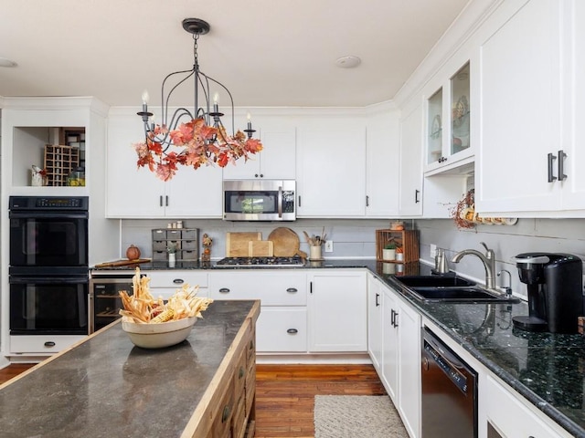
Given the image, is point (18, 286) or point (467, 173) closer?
point (467, 173)

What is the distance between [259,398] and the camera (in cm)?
269

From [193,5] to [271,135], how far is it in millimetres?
1719

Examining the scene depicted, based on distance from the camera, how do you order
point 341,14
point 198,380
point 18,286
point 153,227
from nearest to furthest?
point 198,380 → point 341,14 → point 18,286 → point 153,227

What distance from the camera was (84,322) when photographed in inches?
126

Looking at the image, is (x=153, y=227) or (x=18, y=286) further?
(x=153, y=227)

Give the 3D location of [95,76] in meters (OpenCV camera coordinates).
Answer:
(-1.52, -1.10, 2.74)

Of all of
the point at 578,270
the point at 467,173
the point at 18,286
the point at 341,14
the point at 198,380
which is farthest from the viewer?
the point at 18,286

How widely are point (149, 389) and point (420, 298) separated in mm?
1421

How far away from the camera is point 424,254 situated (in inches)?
136

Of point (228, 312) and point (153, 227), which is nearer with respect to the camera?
point (228, 312)

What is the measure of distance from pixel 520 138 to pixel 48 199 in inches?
141

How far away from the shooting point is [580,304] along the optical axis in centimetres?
138

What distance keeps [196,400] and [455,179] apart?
233 cm

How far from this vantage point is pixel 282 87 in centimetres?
295

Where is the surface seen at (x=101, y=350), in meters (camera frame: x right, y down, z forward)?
(-0.74, 0.51, 1.38)

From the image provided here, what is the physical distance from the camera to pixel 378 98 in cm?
322

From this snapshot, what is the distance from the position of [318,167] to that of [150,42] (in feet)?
5.97

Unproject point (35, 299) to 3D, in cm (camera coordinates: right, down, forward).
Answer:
(-231, 73, 319)

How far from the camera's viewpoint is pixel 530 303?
149 centimetres

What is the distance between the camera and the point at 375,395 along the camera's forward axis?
2.69 m

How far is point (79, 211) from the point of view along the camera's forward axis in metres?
3.21

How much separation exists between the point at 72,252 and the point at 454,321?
3153 mm
